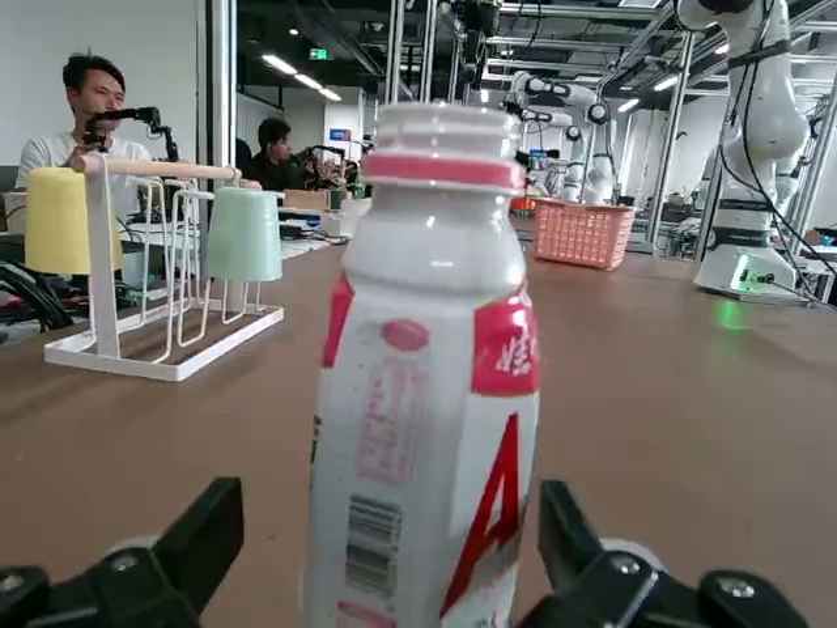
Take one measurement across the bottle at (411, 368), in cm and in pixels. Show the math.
Real size ≈ 5.4 cm
Endpoints: (322, 360), (540, 381)
Size in pixels = √((540 − 322)² + (381 − 360)²) = 219 px
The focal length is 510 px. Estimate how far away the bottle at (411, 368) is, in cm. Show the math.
Depth = focal length × real size ÷ size in pixels = 510 × 5.4 ÷ 219 = 12.6 cm
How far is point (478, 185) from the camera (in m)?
0.115
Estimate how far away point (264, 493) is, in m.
0.293
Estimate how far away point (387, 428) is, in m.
0.117
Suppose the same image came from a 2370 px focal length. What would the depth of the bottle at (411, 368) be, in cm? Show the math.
Depth = focal length × real size ÷ size in pixels = 2370 × 5.4 ÷ 219 = 58.4 cm
